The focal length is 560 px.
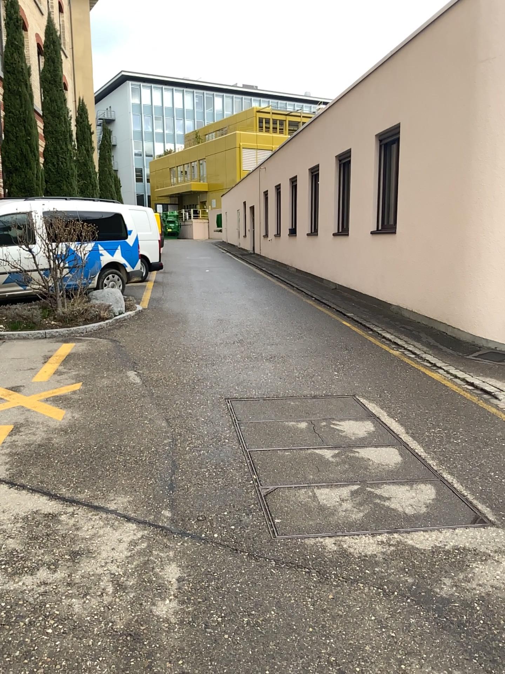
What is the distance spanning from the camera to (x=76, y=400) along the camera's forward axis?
15.6ft

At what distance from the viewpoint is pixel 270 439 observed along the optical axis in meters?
4.09

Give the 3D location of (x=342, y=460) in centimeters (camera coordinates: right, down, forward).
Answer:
(61, 88, 375)

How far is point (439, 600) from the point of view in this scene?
2361 millimetres

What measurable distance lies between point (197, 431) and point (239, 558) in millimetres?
1634

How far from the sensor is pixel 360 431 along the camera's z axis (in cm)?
425

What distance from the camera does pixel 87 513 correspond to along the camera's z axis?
117 inches

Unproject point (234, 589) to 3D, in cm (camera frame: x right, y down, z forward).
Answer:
(-7, 111, 238)

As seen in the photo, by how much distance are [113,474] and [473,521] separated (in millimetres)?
2097

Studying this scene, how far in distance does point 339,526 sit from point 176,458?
1.26 metres

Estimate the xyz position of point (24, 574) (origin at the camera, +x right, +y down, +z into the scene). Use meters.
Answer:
(-0.99, 1.06, 2.44)

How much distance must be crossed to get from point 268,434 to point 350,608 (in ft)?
6.38

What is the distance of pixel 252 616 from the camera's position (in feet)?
7.29

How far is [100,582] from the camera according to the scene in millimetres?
2406

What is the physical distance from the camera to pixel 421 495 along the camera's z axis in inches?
130

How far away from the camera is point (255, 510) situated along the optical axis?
10.1ft

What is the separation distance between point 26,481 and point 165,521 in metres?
0.97
